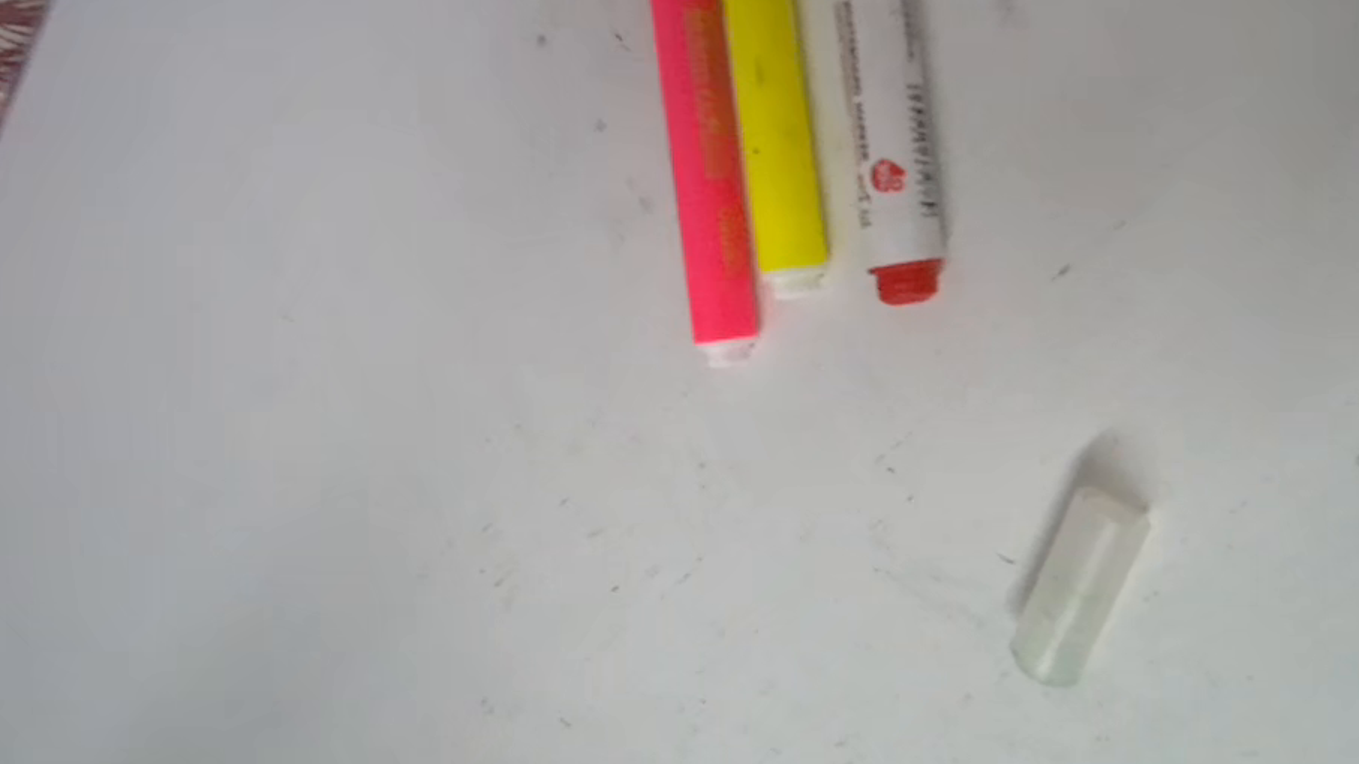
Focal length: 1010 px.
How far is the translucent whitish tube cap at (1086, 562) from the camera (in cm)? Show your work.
Physical size: about 3.7 cm
Opposite edges: (1034, 677), (1117, 497)
Size in the image = sqrt((1117 - 1034)^2 + (677 - 497)^2) = 198 px
Distance from the camera = focal length * physical size / size in the image = 1010 * 3.7 / 198 = 18.9 cm
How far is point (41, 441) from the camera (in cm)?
44.1
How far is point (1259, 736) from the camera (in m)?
0.197
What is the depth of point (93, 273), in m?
0.400
